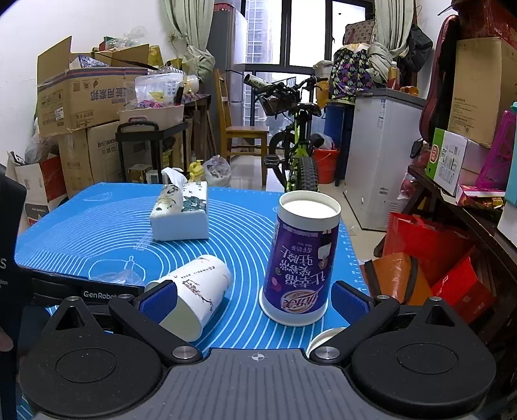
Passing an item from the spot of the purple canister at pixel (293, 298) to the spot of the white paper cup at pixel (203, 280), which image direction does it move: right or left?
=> left
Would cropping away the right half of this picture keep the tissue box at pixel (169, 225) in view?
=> yes
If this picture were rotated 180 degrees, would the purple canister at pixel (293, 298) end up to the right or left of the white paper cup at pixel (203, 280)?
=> left
